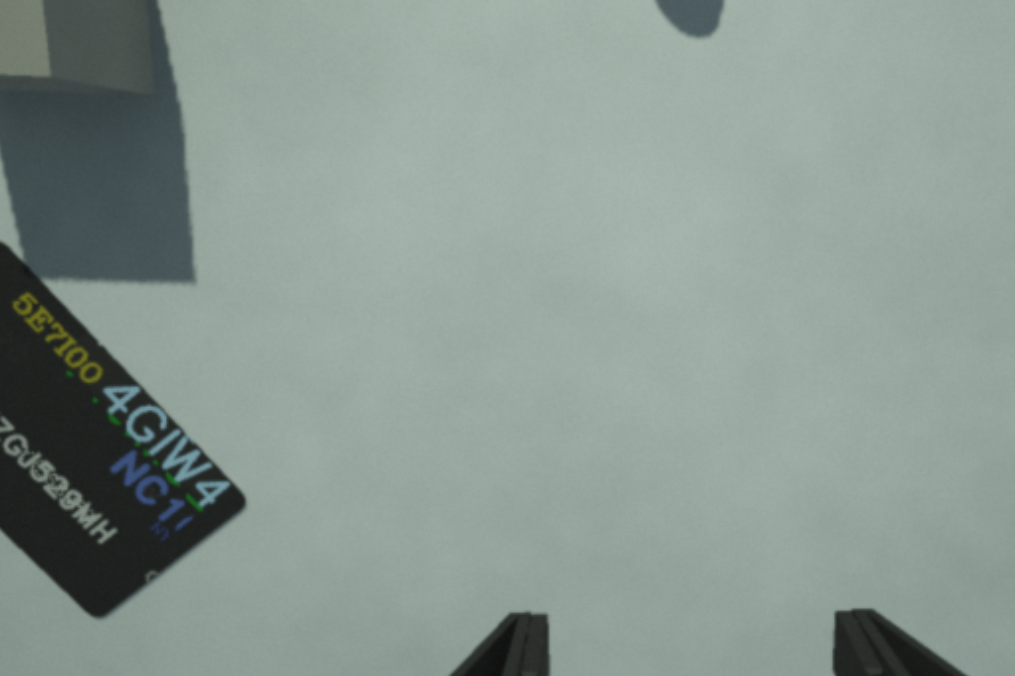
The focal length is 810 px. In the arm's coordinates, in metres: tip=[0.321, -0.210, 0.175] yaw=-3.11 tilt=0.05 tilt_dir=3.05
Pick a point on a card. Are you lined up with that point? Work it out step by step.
Card: pixel (84, 450)
Going straight down, the gripper lands at: (638, 421)
Gap right in the image ≈ -0.139 m
Gap up in the image ≈ -0.004 m
Image right, in the arm's axes = (cos(yaw), sin(yaw)) = (cos(-3.11), sin(-3.11)) = (-1.000, -0.032)
Image up, in the arm's axes = (-sin(yaw), cos(yaw)) = (0.032, -1.000)
Move = gap right × image right + gap up × image up = -0.139 × (-1.000, -0.032) + (-0.004) × (0.032, -1.000) = (0.139, 0.008) m
Goal = tip + move = (0.321, -0.210) + (0.139, 0.008) = (0.460, -0.202) m
Length of the move = √(0.139² + 0.008²) = 0.139 m
Lined up (within 0.02 m)? 0.139 ≥ 0.02, so no
